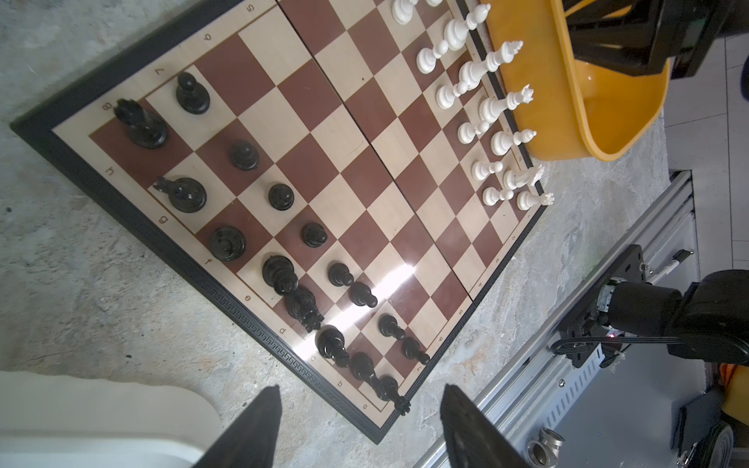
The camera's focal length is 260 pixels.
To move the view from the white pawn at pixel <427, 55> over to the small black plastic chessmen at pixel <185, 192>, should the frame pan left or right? Left.
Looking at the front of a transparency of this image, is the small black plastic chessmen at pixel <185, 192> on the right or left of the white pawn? Left.
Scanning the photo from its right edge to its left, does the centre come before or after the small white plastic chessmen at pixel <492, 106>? After.
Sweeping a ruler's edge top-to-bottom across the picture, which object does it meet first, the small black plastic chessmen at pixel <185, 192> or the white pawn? The white pawn.
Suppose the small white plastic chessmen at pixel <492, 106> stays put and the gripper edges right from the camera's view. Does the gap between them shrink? Yes.
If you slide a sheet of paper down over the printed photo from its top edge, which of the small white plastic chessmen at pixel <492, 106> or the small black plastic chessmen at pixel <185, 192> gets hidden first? The small white plastic chessmen.
